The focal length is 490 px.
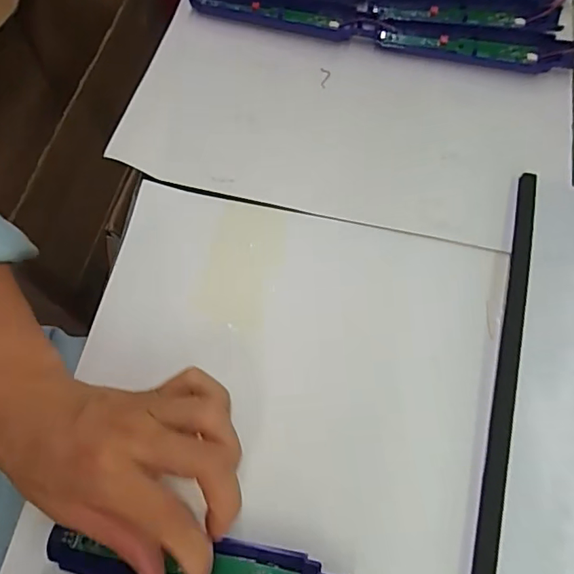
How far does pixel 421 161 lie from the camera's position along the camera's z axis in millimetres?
405

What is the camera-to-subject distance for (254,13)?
0.457 m

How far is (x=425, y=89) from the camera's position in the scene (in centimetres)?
43.5

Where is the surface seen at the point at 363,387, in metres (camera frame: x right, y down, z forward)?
(0.055, 0.073, 0.362)

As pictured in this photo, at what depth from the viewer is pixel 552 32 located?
1.490ft

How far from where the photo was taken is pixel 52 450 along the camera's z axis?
0.239 metres

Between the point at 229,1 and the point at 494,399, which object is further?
the point at 229,1

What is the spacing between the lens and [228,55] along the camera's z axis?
1.468 ft

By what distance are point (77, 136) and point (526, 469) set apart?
0.754 meters

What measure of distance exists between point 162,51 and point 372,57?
0.191 metres

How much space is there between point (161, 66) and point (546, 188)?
1.121 ft

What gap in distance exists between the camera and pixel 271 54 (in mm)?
450

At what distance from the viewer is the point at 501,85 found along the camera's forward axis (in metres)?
0.437

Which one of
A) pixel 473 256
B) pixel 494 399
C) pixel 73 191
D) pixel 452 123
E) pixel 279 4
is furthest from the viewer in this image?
pixel 73 191

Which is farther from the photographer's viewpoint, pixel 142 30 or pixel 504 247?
pixel 142 30

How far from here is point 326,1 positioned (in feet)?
1.532

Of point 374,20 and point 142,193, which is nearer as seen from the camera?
point 142,193

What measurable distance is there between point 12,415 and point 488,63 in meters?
0.461

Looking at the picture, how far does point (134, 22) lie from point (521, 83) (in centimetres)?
69.8

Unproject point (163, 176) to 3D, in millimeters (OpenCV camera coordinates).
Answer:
(-98, -88, 388)

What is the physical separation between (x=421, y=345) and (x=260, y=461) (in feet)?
0.467

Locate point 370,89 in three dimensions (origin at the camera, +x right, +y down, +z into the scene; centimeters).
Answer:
(7.3, -17.4, 43.6)

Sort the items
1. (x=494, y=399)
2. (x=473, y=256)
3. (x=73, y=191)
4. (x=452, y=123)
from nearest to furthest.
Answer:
(x=494, y=399)
(x=473, y=256)
(x=452, y=123)
(x=73, y=191)
